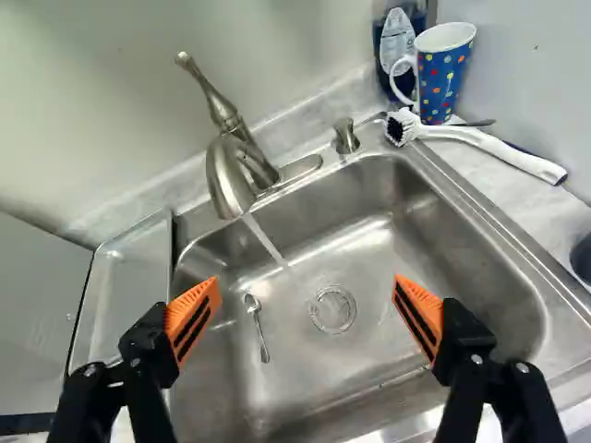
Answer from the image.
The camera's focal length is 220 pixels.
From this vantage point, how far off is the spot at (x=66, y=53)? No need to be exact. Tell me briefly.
Approximately 0.32 meters.
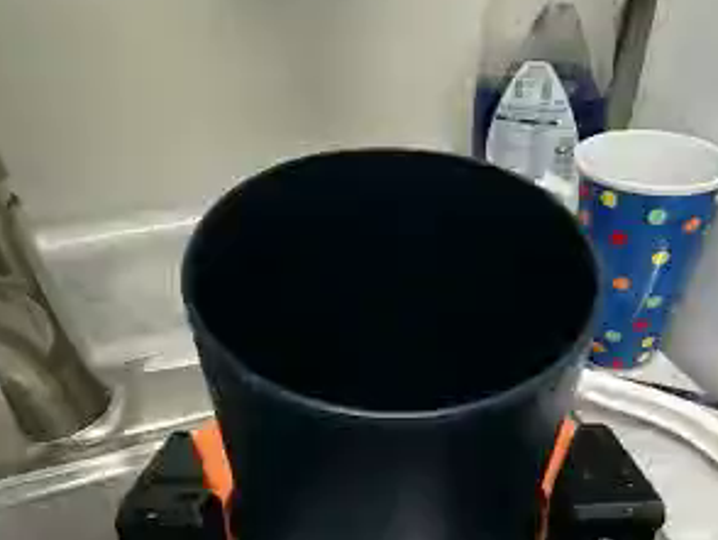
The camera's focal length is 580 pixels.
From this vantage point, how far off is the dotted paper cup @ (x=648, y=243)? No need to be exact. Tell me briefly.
Approximately 0.33 meters.
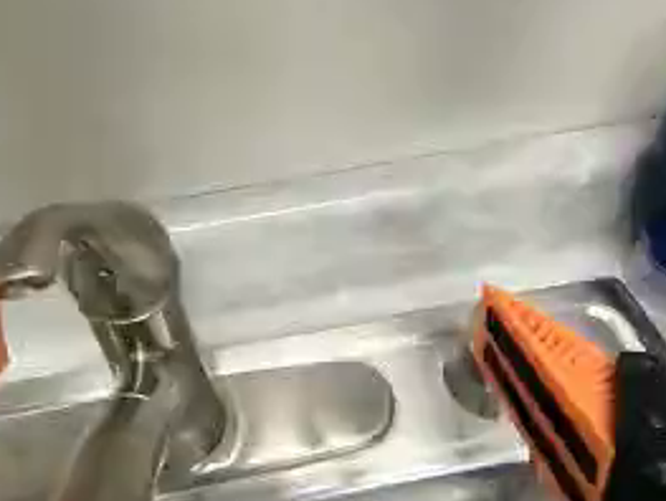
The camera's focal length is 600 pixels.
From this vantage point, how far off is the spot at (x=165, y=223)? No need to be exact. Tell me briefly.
Approximately 0.37 meters.
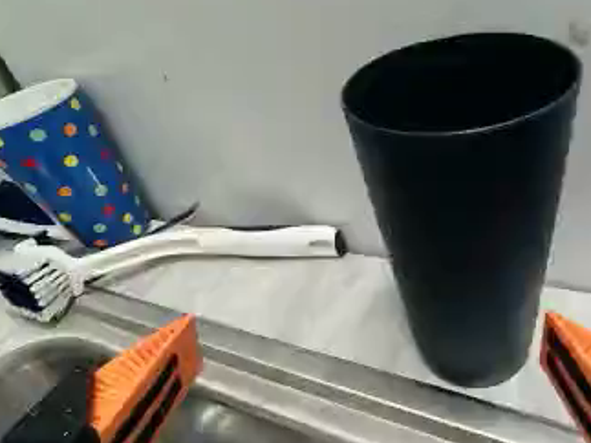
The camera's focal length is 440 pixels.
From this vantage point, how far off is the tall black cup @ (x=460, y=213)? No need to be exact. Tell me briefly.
Approximately 0.15 meters.
